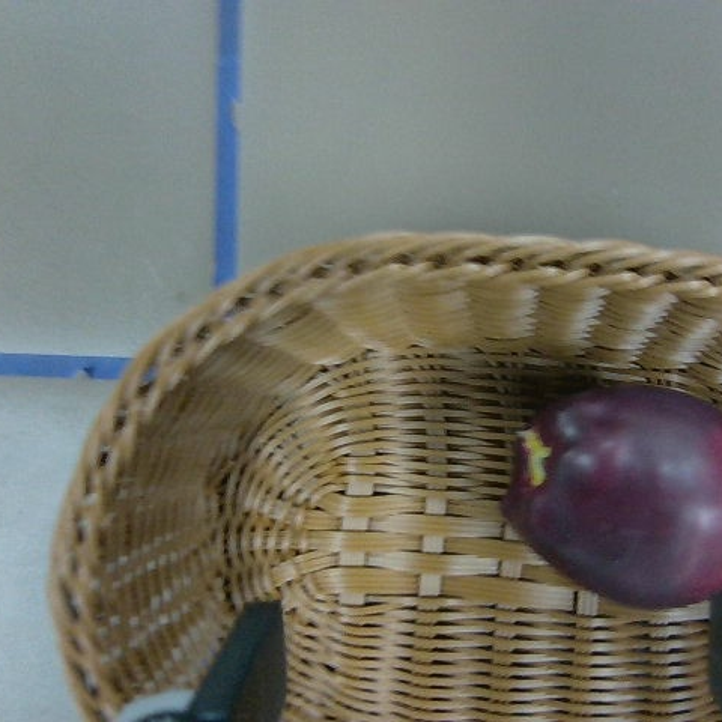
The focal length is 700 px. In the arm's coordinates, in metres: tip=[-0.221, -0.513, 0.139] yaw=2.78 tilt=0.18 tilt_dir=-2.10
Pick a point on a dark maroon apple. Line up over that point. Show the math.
Dark maroon apple: at (640, 488)
Spot straight below the gripper: (464, 526)
Gap right in the picture ≈ 0.053 m
Gap up in the picture ≈ 0.022 m
Picture right, in the arm's axes = (cos(yaw), sin(yaw)) = (cos(2.78), sin(2.78)) = (-0.935, 0.354)
Picture up, in the arm's axes = (-sin(yaw), cos(yaw)) = (-0.354, -0.935)
Move = gap right × picture right + gap up × picture up = 0.053 × (-0.935, 0.354) + 0.022 × (-0.354, -0.935) = (-0.057, -0.002) m
Target = tip + move = (-0.221, -0.513) + (-0.057, -0.002) = (-0.278, -0.515) m
Distance to move = √((-0.057)² + (-0.002)²) = 0.057 m
Lined up before the move (within 0.02 m)? 0.057 ≥ 0.02, so no
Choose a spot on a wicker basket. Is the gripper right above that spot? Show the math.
Wicker basket: at (303, 447)
Spot straight below the gripper: (464, 526)
Gap right in the picture ≈ -0.065 m
Gap up in the picture ≈ 0.034 m
Picture right, in the arm's axes = (cos(yaw), sin(yaw)) = (cos(2.78), sin(2.78)) = (-0.935, 0.354)
Picture up, in the arm's axes = (-sin(yaw), cos(yaw)) = (-0.354, -0.935)
Move = gap right × picture right + gap up × picture up = -0.065 × (-0.935, 0.354) + 0.034 × (-0.354, -0.935) = (0.049, -0.055) m
Target = tip + move = (-0.221, -0.513) + (0.049, -0.055) = (-0.172, -0.568) m
Distance to move = √(0.049² + (-0.055)²) = 0.074 m
Lined up (within 0.02 m)? 0.074 ≥ 0.02, so no
